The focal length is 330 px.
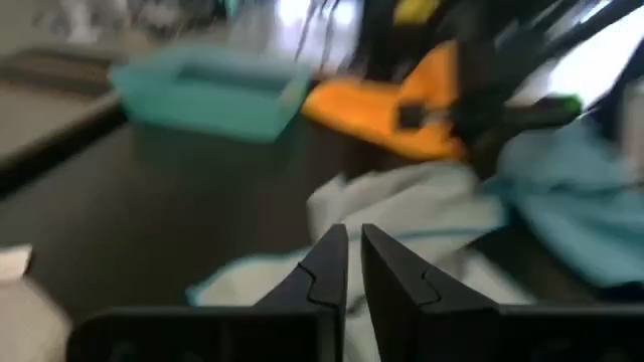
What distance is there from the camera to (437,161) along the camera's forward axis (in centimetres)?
43.1

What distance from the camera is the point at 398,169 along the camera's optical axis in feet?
1.378

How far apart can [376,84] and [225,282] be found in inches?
17.53

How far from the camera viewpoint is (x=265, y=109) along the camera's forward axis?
0.432m

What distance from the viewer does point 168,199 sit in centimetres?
34.7

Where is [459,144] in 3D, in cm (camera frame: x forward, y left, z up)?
(34.8, -14.4, 4.2)

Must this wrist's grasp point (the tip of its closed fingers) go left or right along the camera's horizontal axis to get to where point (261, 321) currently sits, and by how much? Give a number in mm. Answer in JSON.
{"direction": "left", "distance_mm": 17}

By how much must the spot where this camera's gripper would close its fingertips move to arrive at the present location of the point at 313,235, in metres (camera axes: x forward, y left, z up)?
(0.208, 0.021, -0.032)

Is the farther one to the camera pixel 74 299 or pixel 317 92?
pixel 317 92

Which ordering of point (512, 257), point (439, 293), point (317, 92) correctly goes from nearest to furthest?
point (439, 293) < point (512, 257) < point (317, 92)

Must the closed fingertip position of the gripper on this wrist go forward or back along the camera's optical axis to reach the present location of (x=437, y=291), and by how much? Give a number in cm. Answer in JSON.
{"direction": "back", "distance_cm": 4.7}

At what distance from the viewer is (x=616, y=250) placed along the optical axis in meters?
0.299

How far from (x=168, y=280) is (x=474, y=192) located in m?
0.294

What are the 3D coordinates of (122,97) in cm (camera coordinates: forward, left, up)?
(45.1, 28.3, 12.1)

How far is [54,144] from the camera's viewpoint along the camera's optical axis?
1.310 ft

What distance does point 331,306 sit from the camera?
57 mm

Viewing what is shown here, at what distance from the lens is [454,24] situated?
34.3cm

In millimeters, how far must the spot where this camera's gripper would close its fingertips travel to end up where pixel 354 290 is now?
174

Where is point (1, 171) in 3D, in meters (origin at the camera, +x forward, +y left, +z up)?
(0.346, 0.347, 0.013)

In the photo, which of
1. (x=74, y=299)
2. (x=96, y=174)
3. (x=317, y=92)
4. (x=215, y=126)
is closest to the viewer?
(x=74, y=299)

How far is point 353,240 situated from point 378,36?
359 mm

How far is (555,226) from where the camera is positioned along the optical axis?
12.70 inches

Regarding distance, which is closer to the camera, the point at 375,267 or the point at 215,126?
the point at 375,267

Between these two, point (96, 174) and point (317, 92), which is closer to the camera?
point (96, 174)

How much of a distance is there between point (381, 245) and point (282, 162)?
0.338 metres

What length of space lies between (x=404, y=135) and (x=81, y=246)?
0.399m

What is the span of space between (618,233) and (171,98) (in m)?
0.543
